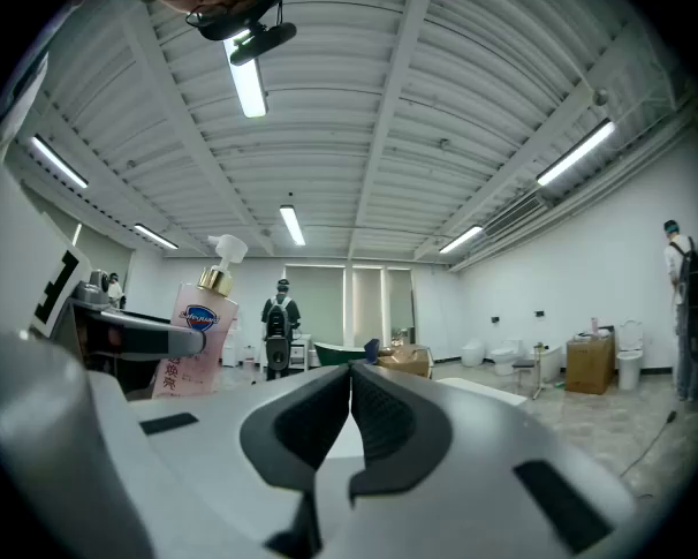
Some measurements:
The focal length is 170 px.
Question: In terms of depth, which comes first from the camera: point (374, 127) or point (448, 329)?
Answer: point (374, 127)

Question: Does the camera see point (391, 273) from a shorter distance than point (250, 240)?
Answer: no

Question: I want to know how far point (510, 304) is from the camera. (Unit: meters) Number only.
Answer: 3.01

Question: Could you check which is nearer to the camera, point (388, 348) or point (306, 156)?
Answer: point (306, 156)

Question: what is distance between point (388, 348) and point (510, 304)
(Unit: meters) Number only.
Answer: 2.94

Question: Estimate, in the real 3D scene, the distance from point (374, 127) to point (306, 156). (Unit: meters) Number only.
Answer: 0.86

